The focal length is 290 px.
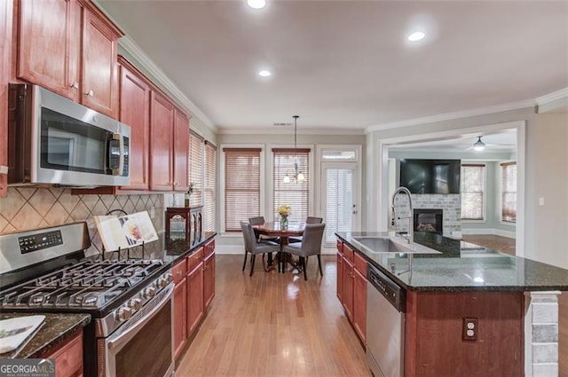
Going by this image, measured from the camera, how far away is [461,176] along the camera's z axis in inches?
351

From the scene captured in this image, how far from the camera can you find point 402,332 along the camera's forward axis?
5.38ft

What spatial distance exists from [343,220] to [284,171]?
1.69 m

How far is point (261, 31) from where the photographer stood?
230 cm

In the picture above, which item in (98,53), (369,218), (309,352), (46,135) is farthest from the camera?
(369,218)

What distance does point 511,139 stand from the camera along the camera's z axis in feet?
22.7

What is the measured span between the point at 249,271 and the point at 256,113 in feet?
8.80

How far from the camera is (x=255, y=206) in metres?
6.20

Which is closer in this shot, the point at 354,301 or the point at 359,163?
the point at 354,301

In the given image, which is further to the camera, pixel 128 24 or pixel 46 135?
pixel 128 24

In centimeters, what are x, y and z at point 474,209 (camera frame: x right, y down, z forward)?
(609, 68, 917)

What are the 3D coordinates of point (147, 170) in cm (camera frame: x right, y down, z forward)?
(-112, -15, 236)

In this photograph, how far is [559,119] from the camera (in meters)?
4.06

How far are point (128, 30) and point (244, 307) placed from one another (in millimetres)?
3034

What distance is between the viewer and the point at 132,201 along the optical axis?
108 inches

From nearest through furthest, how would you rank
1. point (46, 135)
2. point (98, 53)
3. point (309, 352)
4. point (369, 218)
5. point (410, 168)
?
point (46, 135) < point (98, 53) < point (309, 352) < point (369, 218) < point (410, 168)

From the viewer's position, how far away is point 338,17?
2.10m

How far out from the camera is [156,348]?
1.73 m

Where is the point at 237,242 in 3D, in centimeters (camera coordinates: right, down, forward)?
(-101, 117, 620)

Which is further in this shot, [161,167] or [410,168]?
[410,168]

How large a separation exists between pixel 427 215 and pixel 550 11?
23.7 feet

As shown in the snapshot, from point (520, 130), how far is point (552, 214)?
1268 millimetres

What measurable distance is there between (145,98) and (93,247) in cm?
122
